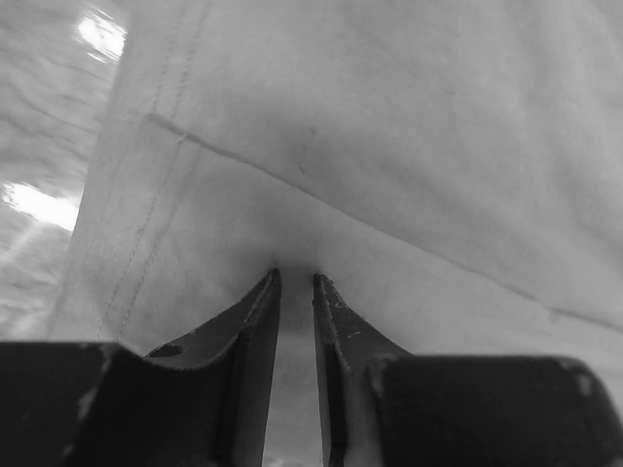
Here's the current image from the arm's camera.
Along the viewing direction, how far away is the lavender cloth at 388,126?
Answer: 145mm
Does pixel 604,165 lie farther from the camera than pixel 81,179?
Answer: Yes
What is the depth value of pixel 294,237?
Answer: 148mm
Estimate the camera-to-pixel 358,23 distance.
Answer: 134mm
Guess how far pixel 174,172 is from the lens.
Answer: 133mm
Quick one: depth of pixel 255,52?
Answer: 129mm
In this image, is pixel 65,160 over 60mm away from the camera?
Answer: Yes
